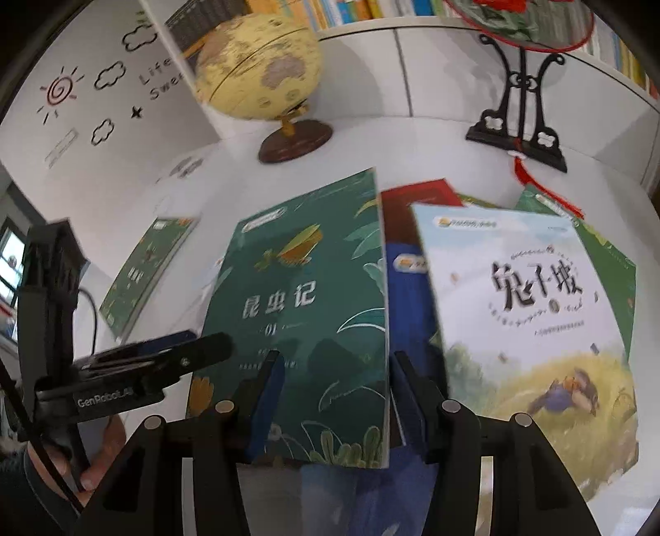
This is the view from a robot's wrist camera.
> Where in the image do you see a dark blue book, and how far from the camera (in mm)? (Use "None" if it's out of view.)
[406, 297], 143 mm
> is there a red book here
yes
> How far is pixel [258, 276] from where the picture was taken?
The camera is 194 mm from pixel [258, 276].
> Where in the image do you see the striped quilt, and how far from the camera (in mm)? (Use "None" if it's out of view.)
None
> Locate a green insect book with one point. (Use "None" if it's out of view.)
[305, 313]
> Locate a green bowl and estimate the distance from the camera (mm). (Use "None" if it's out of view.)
None
